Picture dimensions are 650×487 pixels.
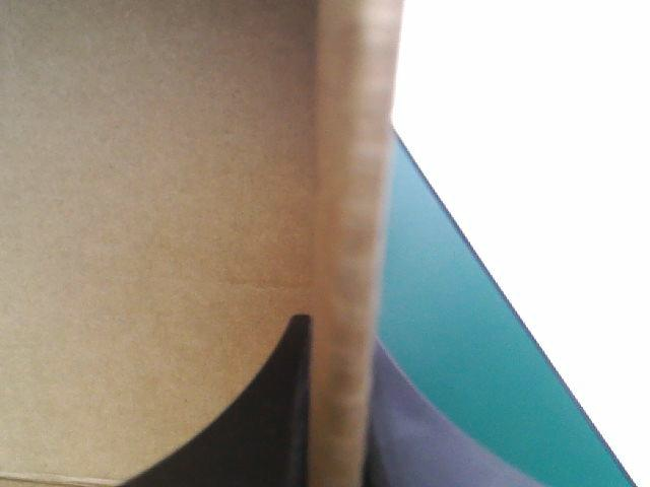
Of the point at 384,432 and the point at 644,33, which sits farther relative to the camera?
the point at 644,33

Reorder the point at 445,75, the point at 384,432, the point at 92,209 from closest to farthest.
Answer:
the point at 384,432
the point at 92,209
the point at 445,75

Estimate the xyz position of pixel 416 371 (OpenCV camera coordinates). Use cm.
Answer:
(4.4, 7.2, 24.0)

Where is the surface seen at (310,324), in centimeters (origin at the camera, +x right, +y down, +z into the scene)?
(-0.3, 2.4, 11.4)

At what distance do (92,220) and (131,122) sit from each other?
0.032 m

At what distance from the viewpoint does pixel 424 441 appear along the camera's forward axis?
2.76 inches

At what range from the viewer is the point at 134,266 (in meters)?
0.151

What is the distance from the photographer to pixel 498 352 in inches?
9.50

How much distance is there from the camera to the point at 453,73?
0.227m

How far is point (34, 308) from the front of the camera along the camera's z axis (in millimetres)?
156

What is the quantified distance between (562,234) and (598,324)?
4.8 cm

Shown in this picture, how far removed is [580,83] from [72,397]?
0.241 meters

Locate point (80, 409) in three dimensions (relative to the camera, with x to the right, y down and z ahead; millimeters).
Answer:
(-79, 62, 165)

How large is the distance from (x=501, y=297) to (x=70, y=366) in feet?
0.597

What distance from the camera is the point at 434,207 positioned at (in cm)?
23.2

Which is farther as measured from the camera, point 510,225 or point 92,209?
point 510,225

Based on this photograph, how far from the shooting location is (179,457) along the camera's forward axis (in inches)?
2.56

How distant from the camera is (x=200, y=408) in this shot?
0.539ft

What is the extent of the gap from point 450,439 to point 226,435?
31 mm

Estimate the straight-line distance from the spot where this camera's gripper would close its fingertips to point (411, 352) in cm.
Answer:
12.7

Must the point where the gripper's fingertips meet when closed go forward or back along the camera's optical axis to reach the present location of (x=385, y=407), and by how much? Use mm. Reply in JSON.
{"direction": "back", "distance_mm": 43}

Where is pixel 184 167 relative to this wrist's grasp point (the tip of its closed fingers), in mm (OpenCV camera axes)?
(-41, -47, 20)

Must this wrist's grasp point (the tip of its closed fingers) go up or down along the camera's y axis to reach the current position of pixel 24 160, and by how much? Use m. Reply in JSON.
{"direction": "up", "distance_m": 0.049}

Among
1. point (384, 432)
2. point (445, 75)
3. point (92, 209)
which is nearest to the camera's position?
point (384, 432)

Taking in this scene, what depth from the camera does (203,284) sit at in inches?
5.96

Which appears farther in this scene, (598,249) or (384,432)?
(598,249)

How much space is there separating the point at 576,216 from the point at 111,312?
204 mm
